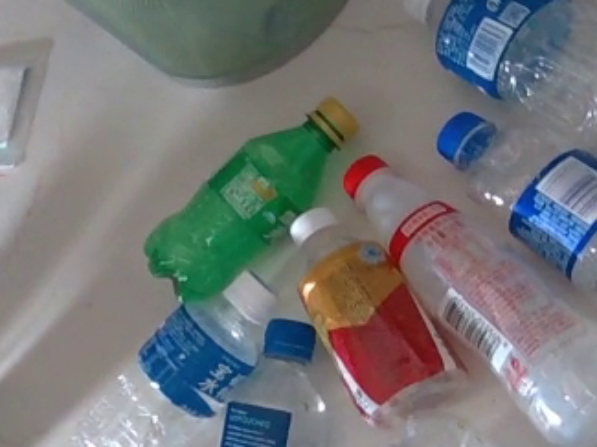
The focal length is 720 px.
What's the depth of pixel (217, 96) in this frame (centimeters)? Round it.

That's 56 cm.

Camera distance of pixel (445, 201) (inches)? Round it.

Close to 18 in.

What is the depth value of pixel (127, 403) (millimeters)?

Around 445 mm.

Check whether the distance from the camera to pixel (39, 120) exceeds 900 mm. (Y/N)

N

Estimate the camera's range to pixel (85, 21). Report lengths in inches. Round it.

I'd say 26 in.

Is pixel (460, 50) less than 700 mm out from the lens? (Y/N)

Y

